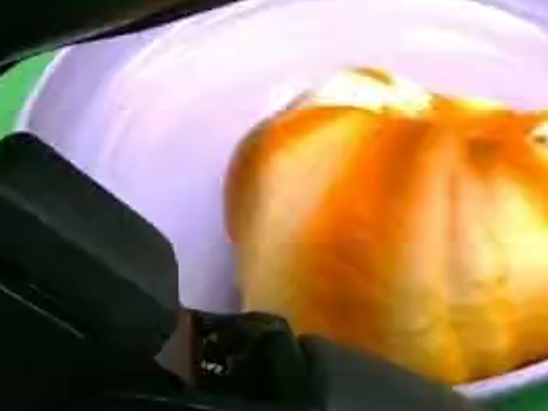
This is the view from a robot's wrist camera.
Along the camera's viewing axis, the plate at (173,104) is 27 centimeters out.
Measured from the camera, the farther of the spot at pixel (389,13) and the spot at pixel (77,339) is the spot at pixel (389,13).
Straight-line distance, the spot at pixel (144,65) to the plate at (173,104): 2 centimeters.
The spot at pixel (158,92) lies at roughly 27 centimeters from the camera.
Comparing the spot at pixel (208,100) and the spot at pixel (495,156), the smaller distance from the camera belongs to the spot at pixel (495,156).
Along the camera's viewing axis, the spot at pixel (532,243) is 17 centimeters out.
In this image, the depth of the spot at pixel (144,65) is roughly 28 centimeters.
